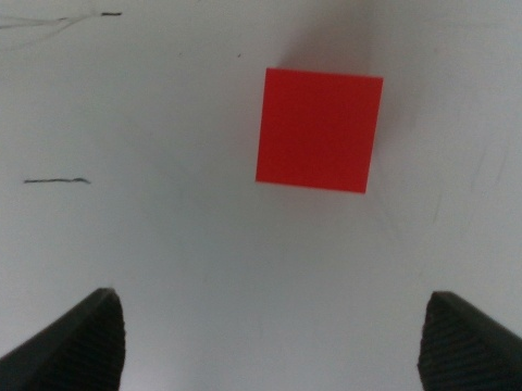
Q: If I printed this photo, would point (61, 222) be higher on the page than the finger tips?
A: Yes.
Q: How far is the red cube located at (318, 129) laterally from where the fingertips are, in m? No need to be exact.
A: 0.02 m to the right.
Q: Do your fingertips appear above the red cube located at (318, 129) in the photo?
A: No.
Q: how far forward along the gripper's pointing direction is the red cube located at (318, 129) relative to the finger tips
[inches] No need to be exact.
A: 4 in.
